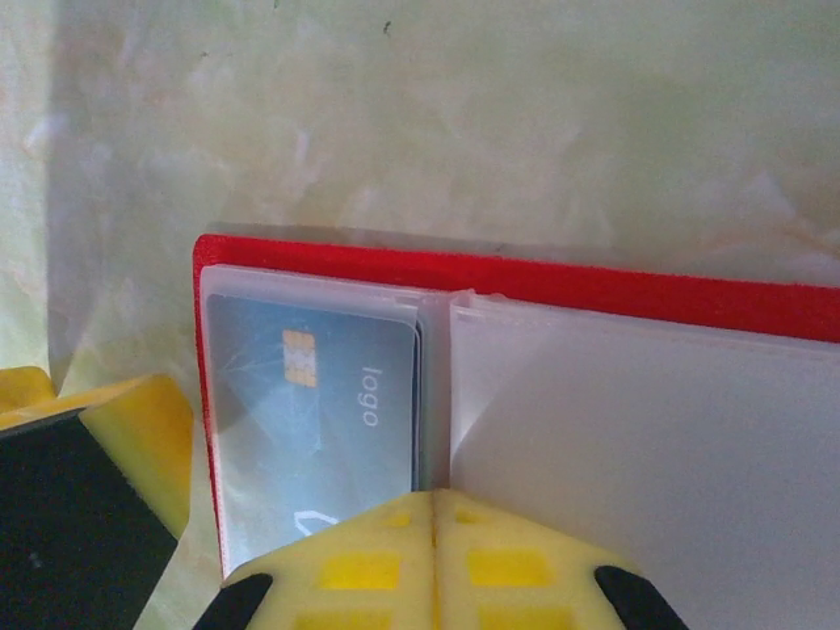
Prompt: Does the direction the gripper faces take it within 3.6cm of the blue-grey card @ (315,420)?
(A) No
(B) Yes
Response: B

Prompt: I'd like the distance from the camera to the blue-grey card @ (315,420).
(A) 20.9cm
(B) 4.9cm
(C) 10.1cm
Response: C

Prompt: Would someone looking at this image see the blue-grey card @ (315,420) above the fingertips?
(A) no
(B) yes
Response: B

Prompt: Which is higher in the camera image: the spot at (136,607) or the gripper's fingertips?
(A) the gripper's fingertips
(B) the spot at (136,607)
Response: A

